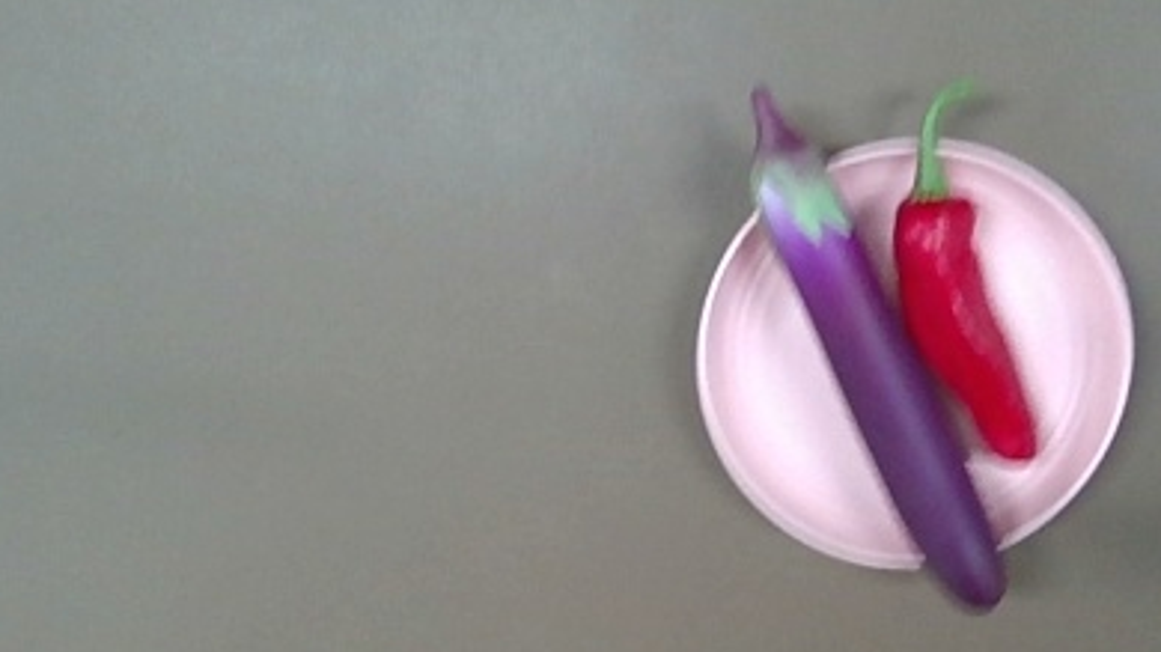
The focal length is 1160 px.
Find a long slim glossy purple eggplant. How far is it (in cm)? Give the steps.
Position in the image: (888, 394)
Endpoints: (753, 96), (990, 609)
Size in the image = √((990 - 753)² + (609 - 96)²) = 565 px
Physical size ≈ 25.4 cm
Depth = focal length × physical size / size in the image = 1160 × 25.4 / 565 = 52.1 cm
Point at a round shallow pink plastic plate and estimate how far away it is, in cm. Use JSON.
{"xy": [778, 415], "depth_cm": 56.9}
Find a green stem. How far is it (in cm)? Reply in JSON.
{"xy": [930, 186], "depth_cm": 51.2}
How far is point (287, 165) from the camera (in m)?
0.586
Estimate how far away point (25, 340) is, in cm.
62.6
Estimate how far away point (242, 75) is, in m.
0.580
